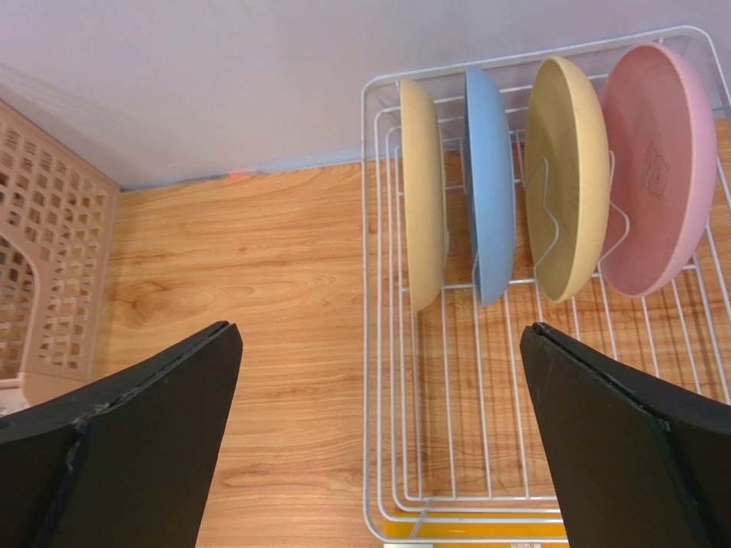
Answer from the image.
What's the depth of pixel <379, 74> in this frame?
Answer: 47.1 centimetres.
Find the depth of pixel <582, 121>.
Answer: 32.0 centimetres.
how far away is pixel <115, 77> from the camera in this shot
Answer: 46.5 centimetres.
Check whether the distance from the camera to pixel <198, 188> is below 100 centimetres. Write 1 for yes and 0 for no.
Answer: 1
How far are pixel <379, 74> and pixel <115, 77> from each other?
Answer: 24.9 centimetres.
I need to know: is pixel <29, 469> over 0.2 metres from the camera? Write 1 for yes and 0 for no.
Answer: 0
